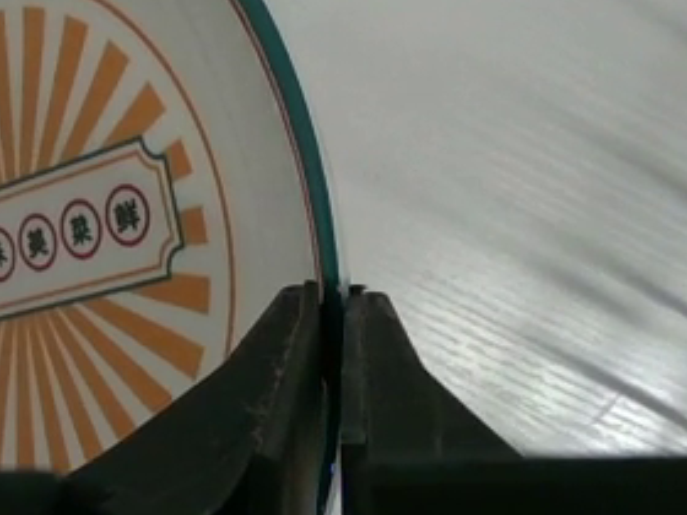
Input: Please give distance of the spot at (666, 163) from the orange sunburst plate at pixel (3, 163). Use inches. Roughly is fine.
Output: 7 inches
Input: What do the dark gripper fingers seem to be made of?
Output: Black plastic or rubber
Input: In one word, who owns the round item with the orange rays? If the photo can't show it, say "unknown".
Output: Unknown
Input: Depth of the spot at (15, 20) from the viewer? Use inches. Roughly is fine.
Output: The camera is 7 inches from the spot at (15, 20).
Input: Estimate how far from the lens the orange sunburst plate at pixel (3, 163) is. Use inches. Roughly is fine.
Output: The camera is 7 inches from the orange sunburst plate at pixel (3, 163).
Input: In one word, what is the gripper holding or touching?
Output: Plate
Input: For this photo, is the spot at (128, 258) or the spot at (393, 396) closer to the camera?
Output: Closer: the spot at (393, 396)
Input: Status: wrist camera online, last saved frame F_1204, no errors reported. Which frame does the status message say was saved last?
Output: Frame F_1204
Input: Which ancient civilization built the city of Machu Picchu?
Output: Machu Picchu was built by the Inca civilization.
